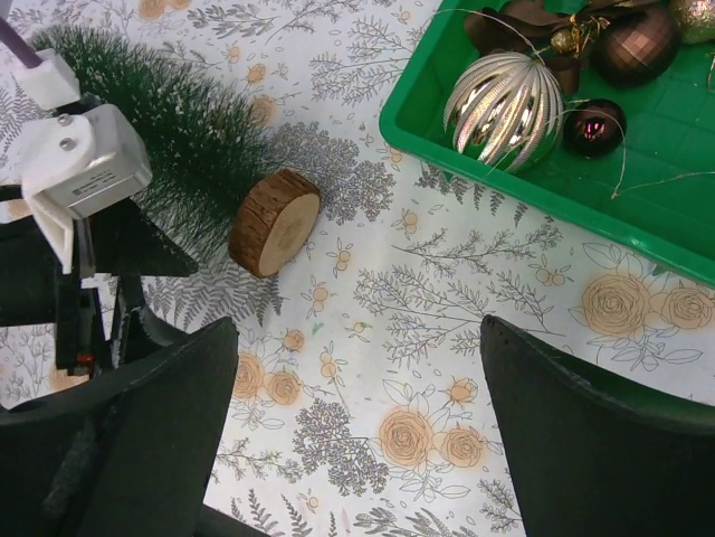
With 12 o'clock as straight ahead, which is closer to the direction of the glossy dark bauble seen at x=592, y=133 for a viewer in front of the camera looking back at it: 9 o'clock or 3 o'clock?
9 o'clock
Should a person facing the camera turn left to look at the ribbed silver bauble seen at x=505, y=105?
yes
